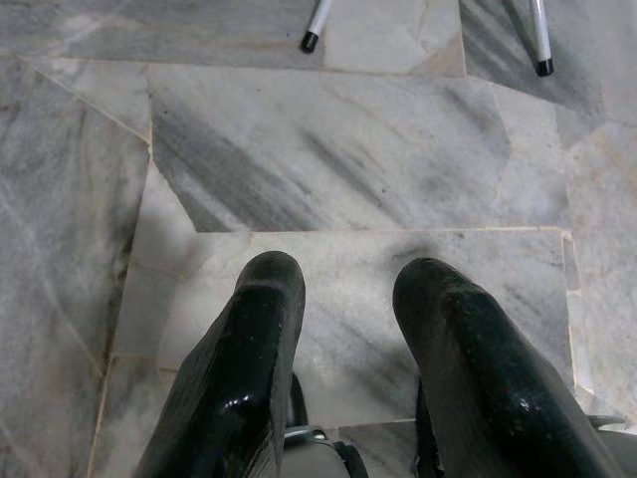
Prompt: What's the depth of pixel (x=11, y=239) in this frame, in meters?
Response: Roughly 0.622 m from the viewpoint.

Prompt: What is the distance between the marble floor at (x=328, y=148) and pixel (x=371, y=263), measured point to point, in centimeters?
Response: Around 21.7 cm, point to point.

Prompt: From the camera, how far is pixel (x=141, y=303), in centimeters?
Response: It's about 62.8 cm away.

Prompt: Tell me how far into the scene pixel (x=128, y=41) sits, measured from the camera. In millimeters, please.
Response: The camera is 714 mm from pixel (x=128, y=41).

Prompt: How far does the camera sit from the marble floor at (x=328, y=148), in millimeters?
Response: Roughly 725 mm.

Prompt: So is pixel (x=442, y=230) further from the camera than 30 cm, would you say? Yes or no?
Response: Yes.

